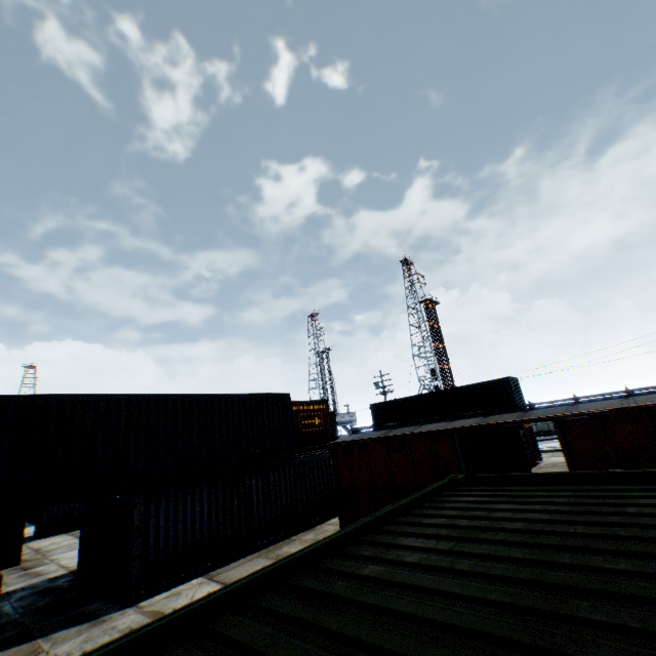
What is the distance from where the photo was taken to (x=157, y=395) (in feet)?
37.9

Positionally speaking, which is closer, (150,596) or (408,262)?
(150,596)

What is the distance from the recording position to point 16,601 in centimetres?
1098

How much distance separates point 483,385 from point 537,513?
23575 millimetres

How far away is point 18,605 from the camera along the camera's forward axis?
1059cm

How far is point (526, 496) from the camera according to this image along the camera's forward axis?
3660mm

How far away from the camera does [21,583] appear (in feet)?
41.8

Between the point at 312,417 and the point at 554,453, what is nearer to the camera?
the point at 312,417

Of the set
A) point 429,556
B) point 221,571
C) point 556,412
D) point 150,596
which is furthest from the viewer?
point 221,571

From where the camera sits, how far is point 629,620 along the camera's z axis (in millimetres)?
1421

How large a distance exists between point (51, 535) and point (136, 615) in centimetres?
1912

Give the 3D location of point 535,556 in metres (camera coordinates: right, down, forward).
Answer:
(1.36, 1.50, 2.15)

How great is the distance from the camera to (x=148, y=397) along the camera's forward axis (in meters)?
11.3

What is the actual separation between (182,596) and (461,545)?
10.7 m

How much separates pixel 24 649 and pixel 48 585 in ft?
18.0

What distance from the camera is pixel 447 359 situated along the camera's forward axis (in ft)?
198

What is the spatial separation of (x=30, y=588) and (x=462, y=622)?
17551 mm

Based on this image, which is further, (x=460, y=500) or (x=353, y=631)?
(x=460, y=500)

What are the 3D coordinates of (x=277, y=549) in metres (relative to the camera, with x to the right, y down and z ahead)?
(-1.91, 8.37, 12.37)

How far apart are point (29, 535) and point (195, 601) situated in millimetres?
31956

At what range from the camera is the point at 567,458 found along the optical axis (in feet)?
26.5

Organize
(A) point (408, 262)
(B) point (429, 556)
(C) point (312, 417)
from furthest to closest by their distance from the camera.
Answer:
(A) point (408, 262), (C) point (312, 417), (B) point (429, 556)

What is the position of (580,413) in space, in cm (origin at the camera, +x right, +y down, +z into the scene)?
(619, 210, 803)
